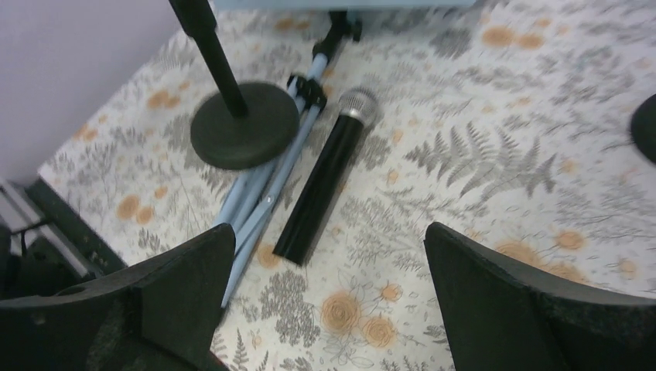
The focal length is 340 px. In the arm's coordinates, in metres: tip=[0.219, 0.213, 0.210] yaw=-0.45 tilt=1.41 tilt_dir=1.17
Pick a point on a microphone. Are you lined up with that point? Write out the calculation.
Microphone: pixel (358, 104)
Spot straight below the gripper: (393, 312)
Gap right in the picture ~ -0.014 m
Gap up in the picture ~ 0.230 m
Picture right, in the arm's axes = (cos(yaw), sin(yaw)) = (cos(-0.45), sin(-0.45)) = (0.900, -0.435)
Picture up, in the arm's axes = (-sin(yaw), cos(yaw)) = (0.435, 0.900)
Move = gap right * picture right + gap up * picture up = -0.014 * (0.900, -0.435) + 0.230 * (0.435, 0.900) = (0.087, 0.213) m
Target = tip + move = (0.219, 0.213) + (0.087, 0.213) = (0.306, 0.426) m
Distance to move = sqrt(0.087**2 + 0.213**2) = 0.230 m
Lined up (within 0.02 m)? 0.230 >= 0.02, so no
